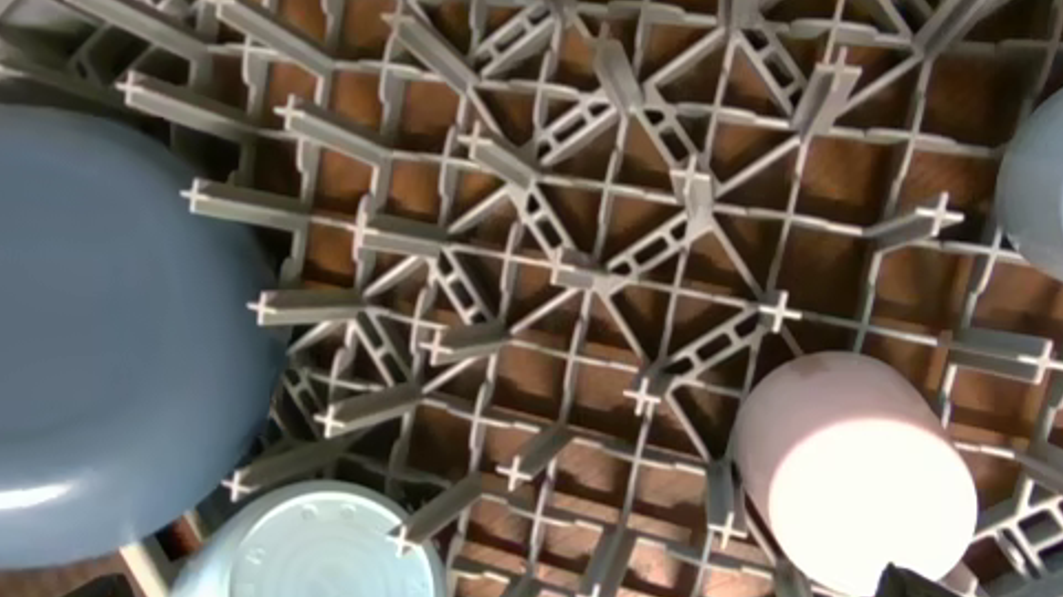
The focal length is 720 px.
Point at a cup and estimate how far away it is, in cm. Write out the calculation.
Pixel: (858, 483)
Edges: (769, 529), (937, 423)
Apparent size = sqrt((937 - 769)^2 + (529 - 423)^2) = 199 px
Real size ≈ 5.8 cm
Distance = focal length * real size / apparent size = 720 * 5.8 / 199 = 21.0 cm
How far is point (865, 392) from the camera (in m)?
0.23
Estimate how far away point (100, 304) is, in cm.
27.8
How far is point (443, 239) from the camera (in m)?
0.33
